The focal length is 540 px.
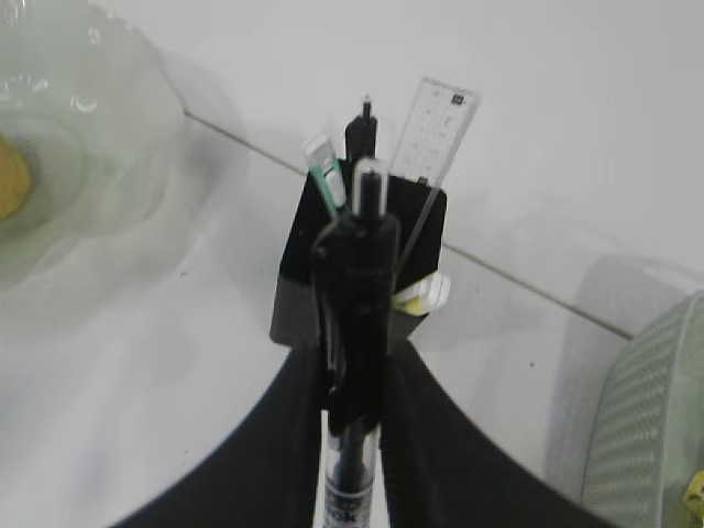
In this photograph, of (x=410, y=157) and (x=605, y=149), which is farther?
(x=605, y=149)

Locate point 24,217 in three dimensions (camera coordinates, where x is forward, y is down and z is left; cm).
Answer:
(34.7, -1.6, 20.9)

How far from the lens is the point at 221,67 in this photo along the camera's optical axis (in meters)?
0.431

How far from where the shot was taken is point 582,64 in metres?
0.494

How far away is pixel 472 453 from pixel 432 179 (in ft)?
0.721

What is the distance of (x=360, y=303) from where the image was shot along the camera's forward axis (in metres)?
0.102

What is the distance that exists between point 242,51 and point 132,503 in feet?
1.091

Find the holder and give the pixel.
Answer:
(299, 257)

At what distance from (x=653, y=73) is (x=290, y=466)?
55.0 cm

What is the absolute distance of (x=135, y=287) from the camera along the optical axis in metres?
0.341

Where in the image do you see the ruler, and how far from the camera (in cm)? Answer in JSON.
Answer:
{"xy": [431, 143], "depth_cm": 27.0}

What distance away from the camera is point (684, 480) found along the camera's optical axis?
0.339m

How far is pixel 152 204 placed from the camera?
36.8cm

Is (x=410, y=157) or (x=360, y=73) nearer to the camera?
(x=410, y=157)

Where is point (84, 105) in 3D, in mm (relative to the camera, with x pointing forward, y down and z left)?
(387, -98, 192)

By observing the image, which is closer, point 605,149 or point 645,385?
point 645,385

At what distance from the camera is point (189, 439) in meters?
0.307

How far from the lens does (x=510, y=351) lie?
36.2 cm

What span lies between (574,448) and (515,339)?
0.243ft

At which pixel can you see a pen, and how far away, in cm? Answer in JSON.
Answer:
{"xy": [354, 318], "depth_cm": 10.3}
